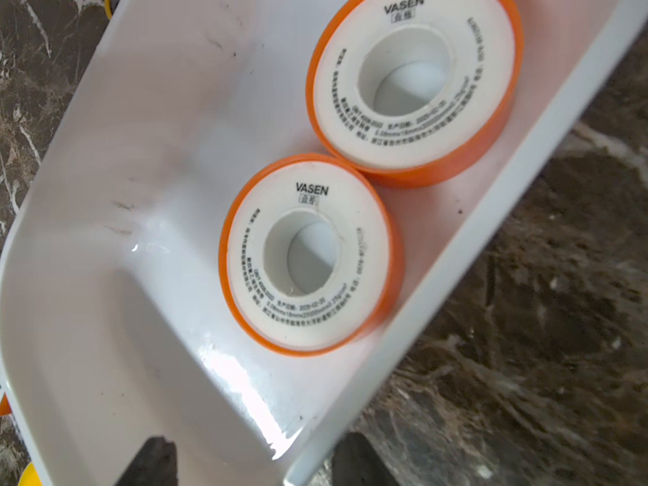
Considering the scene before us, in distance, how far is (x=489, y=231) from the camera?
91mm

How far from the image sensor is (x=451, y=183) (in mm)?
157

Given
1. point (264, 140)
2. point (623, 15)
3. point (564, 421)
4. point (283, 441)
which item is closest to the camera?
point (623, 15)

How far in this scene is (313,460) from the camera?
95 mm

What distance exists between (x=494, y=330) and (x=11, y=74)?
0.406m

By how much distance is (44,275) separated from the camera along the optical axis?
6.85 inches

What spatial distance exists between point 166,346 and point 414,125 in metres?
0.152

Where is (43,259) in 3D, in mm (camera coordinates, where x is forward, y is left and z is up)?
(173, 140, -8)

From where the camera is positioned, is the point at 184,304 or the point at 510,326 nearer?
the point at 510,326

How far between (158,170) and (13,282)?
0.087 meters

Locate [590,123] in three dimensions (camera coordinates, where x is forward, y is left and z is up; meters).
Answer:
(0.148, -0.086, 0.037)

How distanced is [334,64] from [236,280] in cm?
8.9

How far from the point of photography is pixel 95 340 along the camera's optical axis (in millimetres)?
185

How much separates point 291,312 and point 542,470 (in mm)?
92

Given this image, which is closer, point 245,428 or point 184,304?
point 245,428

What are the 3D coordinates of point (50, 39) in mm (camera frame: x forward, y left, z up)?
(284, 227, 158)

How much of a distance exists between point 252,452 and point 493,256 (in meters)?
0.123

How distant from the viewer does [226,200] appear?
194mm

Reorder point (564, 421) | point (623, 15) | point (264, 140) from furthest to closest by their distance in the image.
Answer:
point (264, 140), point (564, 421), point (623, 15)

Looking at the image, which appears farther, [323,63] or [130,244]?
[130,244]

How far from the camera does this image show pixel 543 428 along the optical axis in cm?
14.2

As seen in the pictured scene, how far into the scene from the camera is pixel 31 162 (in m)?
0.272

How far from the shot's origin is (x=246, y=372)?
0.178 meters
